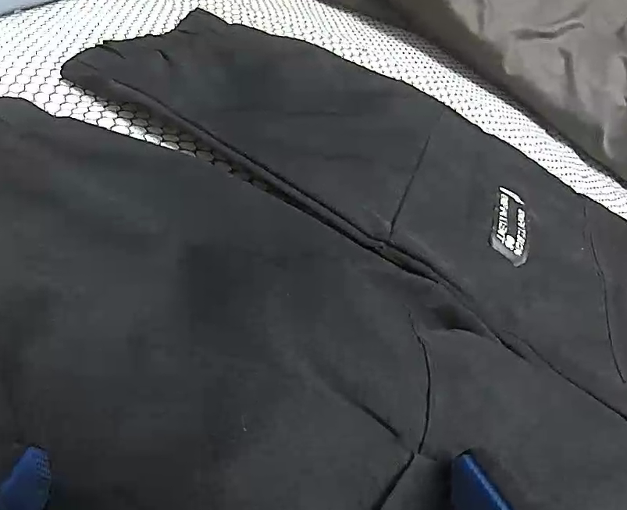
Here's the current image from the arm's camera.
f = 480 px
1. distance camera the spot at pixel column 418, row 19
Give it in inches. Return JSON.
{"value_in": 22}
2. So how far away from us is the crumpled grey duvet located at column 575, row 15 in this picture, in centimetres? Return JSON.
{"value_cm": 50}
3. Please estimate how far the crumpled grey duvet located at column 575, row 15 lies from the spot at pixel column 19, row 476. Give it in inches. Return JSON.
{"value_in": 27}
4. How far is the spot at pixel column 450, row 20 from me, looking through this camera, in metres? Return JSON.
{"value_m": 0.53}
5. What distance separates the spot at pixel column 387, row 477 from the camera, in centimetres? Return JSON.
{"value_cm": 12}
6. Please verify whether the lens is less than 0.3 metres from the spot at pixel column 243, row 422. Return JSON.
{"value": true}
